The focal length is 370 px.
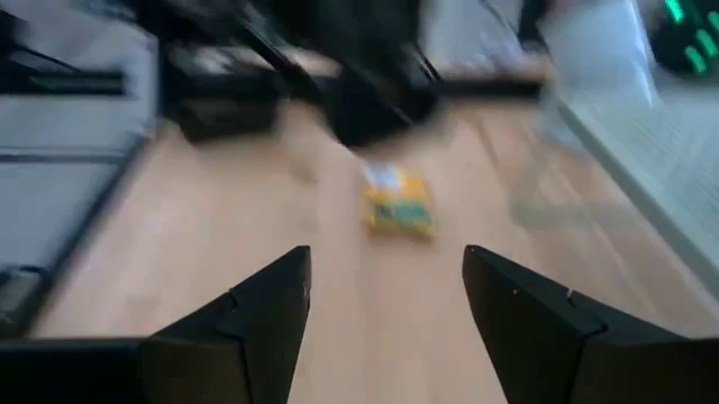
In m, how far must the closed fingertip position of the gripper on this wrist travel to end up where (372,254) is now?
0.27

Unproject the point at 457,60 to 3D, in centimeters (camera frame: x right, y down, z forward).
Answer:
(19.5, -27.4, 71.1)

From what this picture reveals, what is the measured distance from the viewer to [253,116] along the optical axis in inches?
19.66

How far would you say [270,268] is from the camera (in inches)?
3.39

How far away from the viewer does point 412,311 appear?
33.2cm

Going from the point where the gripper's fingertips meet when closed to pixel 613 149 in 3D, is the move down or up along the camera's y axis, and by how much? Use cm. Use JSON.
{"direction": "up", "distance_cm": 5.5}

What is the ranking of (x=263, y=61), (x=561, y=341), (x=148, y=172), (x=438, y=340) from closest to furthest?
(x=561, y=341)
(x=438, y=340)
(x=148, y=172)
(x=263, y=61)

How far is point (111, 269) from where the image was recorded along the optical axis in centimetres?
35.4

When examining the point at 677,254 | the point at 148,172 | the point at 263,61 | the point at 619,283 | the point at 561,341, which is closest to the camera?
the point at 561,341

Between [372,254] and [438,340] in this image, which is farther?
[372,254]

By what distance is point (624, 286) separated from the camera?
1.174 ft

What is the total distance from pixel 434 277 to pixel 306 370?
0.15 m

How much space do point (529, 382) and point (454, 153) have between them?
0.46 meters

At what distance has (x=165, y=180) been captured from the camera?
0.45 m

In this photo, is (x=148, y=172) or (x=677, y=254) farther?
(x=148, y=172)

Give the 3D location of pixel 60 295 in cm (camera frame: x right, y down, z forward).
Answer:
(-27.3, 8.7, 33.2)

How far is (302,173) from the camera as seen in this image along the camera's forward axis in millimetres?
466

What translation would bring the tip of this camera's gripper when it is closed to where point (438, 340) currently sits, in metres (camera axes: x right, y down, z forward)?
(0.059, 0.102, 0.203)

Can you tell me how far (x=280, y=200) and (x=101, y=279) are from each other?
7.52 inches

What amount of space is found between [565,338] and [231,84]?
1.965ft

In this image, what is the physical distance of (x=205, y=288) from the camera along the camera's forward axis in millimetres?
341

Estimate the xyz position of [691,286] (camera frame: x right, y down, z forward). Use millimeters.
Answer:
(332, 86, 361)

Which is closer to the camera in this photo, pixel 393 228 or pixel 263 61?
pixel 393 228

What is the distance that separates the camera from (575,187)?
464 mm

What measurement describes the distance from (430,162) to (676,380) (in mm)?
458

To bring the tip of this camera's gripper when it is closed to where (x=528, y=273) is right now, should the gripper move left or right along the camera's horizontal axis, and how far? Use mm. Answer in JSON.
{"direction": "right", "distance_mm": 29}

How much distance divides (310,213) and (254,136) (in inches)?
7.02
